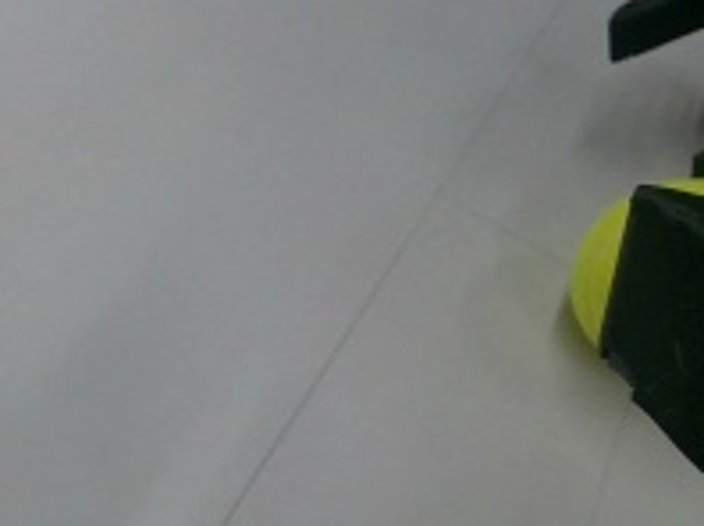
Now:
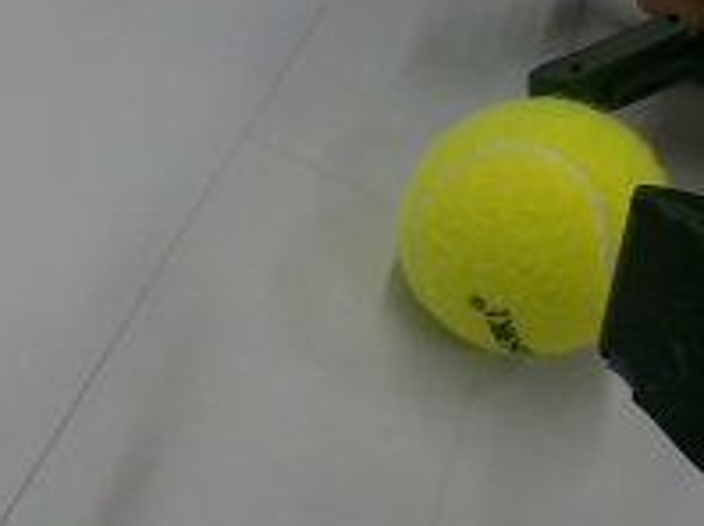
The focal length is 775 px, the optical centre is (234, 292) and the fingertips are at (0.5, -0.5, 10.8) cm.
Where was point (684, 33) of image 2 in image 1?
out of view
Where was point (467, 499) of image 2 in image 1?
[622, 499]
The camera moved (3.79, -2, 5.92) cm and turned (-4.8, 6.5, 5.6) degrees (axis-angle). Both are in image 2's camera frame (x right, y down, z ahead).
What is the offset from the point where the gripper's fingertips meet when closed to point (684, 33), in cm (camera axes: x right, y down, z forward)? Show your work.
Match in image 1: out of view, so can't triangulate
Estimated depth: about 20.4 cm
Right of the camera: about 12.0 cm
Down from the camera: about -6.9 cm
Offset = (right, down, depth) - fingertips = (12.0, -6.9, 20.4) - (0.5, -0.5, 10.8) = (11.5, -6.4, 9.6) cm
Between the fingers? no
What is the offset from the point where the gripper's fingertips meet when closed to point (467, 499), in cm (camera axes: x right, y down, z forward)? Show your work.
Match in image 1: (622, 499)
Lens distortion: small
Corrected for the turn = (622, 499) rotated by (4.8, -6.5, -5.6) degrees = (526, 391)
Disparity in y = 391 - 499 = -108 px
Pixels from centre = 391 - 292 = 99 px
Depth = (focal length * move down - pixels from centre * move ahead) / disparity = (775 * (-2) - 99 * 5.92) / (-108) = (-1550 - 586.08) / (-108) = -2136.08 / (-108) = 19.8 cm
Right of the camera = (x - centre x) * depth / focal length = (467 - 234) * 19.8 / 775 = 6.0 cm
Down from the camera = (y - centre y) * depth / focal length = (499 - 292) * 19.8 / 775 = 5.3 cm
Offset = (right, down, depth) - fingertips = (6.0, 5.3, 19.8) - (0.5, -0.5, 10.8) = (5.5, 5.8, 9.0) cm
Between the fingers? no
